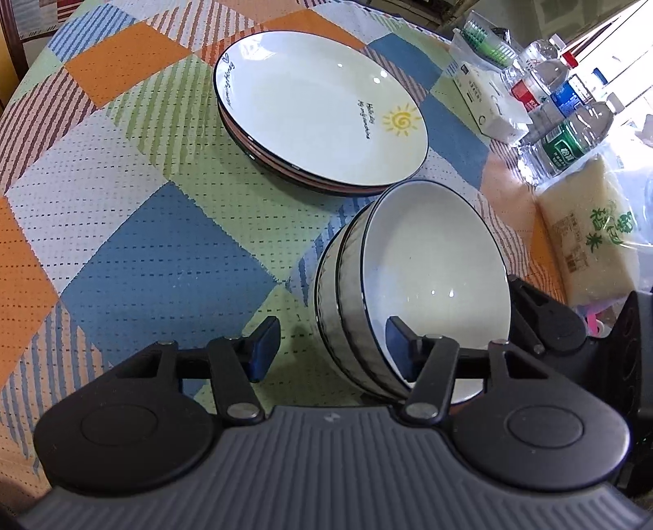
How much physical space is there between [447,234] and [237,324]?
14.6 centimetres

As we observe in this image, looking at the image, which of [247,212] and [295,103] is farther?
[295,103]

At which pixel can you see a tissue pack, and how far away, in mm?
[485, 102], 391 mm

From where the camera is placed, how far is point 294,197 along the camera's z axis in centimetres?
24.6

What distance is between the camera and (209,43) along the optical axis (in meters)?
0.279

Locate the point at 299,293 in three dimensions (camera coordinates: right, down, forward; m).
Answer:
(-0.023, 0.031, 0.220)

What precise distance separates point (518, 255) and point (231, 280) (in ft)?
1.110

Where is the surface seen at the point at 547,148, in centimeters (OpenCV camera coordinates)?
(33.9, -16.1, 36.6)

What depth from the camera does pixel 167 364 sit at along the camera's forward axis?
74 millimetres

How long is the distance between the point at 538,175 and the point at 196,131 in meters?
0.488

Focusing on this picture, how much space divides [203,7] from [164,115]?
0.242 metres

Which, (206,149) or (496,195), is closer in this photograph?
(206,149)

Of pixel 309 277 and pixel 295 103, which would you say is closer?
pixel 309 277

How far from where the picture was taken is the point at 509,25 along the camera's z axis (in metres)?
1.380

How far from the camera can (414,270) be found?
6.89 inches

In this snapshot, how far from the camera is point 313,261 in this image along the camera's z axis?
233 millimetres

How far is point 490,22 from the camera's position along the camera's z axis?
45.2cm

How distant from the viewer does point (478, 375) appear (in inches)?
3.26
